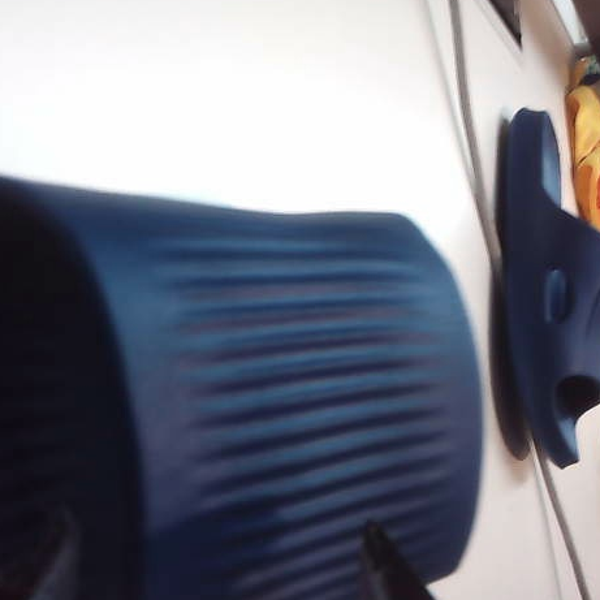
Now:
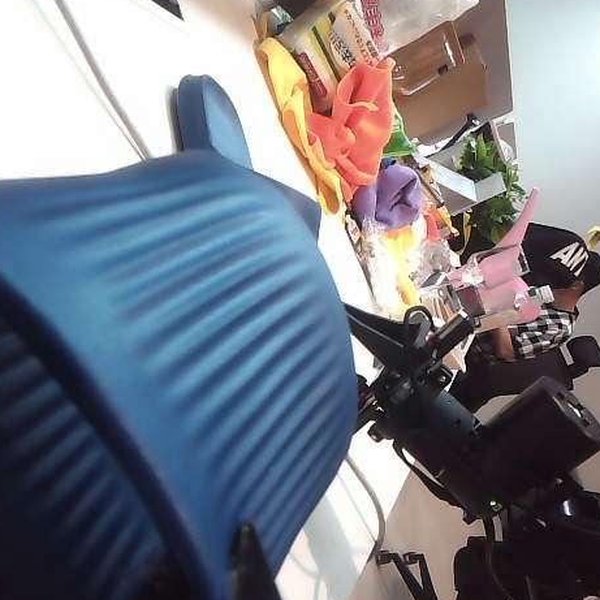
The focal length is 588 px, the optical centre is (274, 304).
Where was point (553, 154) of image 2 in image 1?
out of view
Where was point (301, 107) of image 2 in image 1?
[599, 165]
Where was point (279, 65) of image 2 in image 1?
[588, 117]
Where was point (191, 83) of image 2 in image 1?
[529, 117]
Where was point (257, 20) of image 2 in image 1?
[570, 65]
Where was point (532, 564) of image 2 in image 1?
out of view
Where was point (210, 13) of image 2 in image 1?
[539, 49]
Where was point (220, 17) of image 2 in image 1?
[546, 55]
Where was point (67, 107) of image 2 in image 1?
[430, 116]
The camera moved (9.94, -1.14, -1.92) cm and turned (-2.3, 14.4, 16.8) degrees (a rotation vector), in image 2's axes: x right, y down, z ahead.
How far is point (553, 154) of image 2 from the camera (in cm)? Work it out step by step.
Same point in image 1: out of view, so can't triangulate
Depth by eye ≈ 307.4 cm
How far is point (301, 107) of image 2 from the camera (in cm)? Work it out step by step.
Same point in image 1: (599, 165)
Lens distortion: small
Corrected for the turn = (599, 165) rotated by (2.3, -14.4, -16.8) degrees = (380, 92)
Parallax in x = 380 − 301 = 79 px
Pixels from centre = 380 − 274 = 106 px
Depth = (focal length × move right − pixels from centre × move ahead) / parallax = (588 × 9.94 − 106 × (-1.92)) / 79 = (5844.72 − (-203.52)) / 79 = 6048.24 / 79 = 76.6 cm
